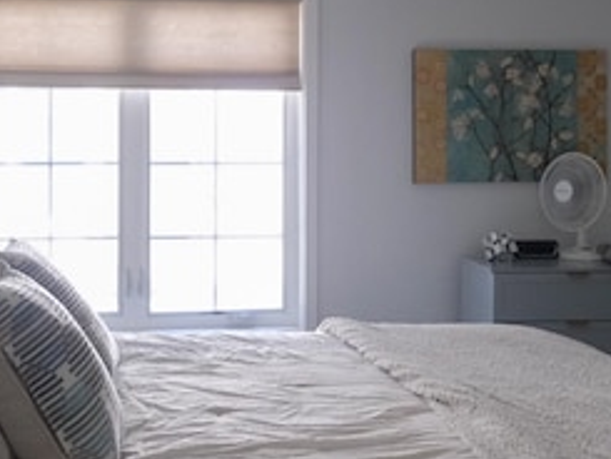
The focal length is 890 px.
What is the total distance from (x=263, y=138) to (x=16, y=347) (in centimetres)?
259

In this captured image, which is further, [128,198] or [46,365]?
[128,198]

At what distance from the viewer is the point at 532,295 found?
3788mm

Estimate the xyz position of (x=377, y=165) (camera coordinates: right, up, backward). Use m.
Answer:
(0.32, 0.29, -4.03)

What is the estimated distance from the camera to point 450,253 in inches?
163

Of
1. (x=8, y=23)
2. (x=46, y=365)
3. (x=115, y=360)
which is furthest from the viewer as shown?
(x=8, y=23)

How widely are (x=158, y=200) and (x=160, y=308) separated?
48 cm

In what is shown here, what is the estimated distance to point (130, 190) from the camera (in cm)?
391

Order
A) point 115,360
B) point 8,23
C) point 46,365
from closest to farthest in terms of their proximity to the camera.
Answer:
point 46,365, point 115,360, point 8,23

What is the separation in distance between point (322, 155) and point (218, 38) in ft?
2.31

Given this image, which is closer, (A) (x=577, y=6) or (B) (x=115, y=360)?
(B) (x=115, y=360)

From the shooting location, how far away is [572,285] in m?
3.81

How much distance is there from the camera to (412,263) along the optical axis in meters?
4.10

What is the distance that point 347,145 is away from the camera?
13.1ft

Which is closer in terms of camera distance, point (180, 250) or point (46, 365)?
point (46, 365)

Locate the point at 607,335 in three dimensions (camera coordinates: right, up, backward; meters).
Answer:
(1.27, -0.44, -3.86)

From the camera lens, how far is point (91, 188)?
12.8 ft

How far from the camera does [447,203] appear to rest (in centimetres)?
410

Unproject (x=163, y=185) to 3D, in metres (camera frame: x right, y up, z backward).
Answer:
(-0.64, 0.20, -3.95)

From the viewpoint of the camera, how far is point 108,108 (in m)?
3.87

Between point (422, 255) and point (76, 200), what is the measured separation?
62.5 inches

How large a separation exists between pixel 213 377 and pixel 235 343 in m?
0.36

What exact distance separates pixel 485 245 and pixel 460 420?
2.08 m
